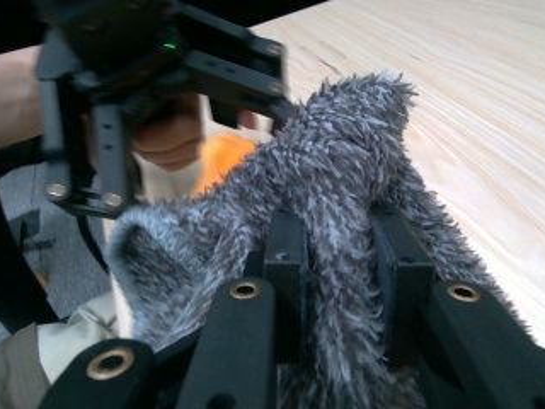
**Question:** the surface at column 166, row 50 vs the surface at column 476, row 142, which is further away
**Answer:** the surface at column 476, row 142

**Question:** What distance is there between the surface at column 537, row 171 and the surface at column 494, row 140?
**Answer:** 42 mm

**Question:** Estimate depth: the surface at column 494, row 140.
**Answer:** 280 mm

